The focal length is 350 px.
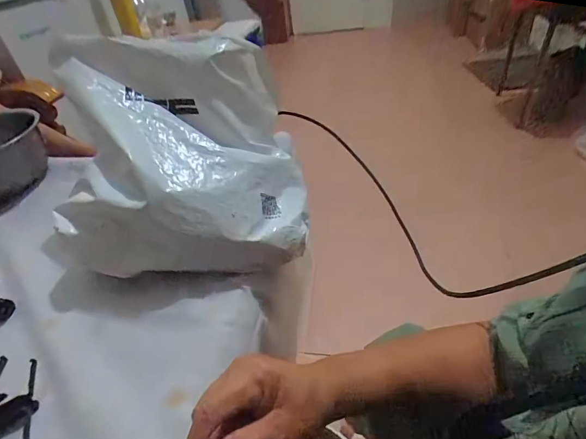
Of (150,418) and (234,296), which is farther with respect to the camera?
(234,296)

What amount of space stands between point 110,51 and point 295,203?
32.5cm

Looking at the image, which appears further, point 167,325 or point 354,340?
point 354,340

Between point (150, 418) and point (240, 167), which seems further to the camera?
point (240, 167)

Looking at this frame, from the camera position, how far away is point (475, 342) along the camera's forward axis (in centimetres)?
32.0

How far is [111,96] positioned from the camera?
0.403m

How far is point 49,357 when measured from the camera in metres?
0.331

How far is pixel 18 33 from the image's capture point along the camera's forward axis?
1240 mm

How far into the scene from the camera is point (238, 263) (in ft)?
1.275

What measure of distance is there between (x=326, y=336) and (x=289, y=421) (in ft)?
2.956

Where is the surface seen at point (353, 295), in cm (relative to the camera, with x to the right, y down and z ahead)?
(18.5, 23.2, 105.9)

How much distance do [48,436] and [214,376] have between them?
138 millimetres

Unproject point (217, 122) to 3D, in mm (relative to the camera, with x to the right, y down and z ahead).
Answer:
(-97, -124, 446)

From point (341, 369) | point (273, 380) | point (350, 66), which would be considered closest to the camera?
point (273, 380)

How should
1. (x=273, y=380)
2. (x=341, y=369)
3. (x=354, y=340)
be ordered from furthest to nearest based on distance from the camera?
(x=354, y=340) > (x=341, y=369) > (x=273, y=380)

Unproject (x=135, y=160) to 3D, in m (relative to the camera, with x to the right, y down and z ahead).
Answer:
(-0.161, -0.060, 0.352)

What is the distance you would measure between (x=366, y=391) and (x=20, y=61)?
1.661 meters

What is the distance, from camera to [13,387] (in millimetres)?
310

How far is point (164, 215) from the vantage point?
35.5 centimetres

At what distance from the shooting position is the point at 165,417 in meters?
0.295

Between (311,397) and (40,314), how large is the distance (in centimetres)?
31.8

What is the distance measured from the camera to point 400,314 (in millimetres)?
1108

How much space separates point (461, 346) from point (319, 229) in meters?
0.603
